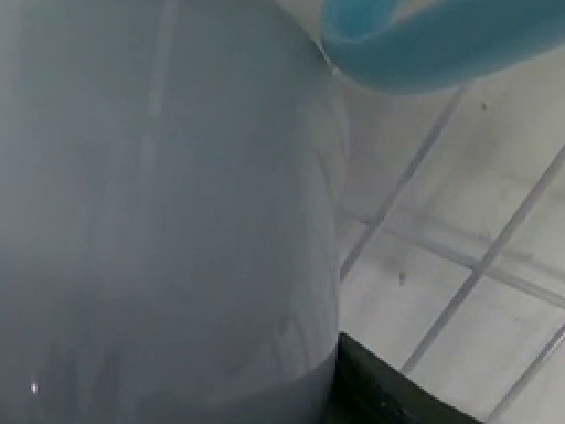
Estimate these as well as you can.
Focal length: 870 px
| the point at (111, 193) compared to the point at (358, 199), nearer | point at (111, 193) |
| estimated depth of the point at (160, 345) (inches) | 3.9 |
| the point at (307, 82) camera range (inches) | 5.3 |
| the point at (199, 237) camera distance (inches) | 4.2 |
| sensor-to-point at (120, 118) distance (inches) | 4.2 |
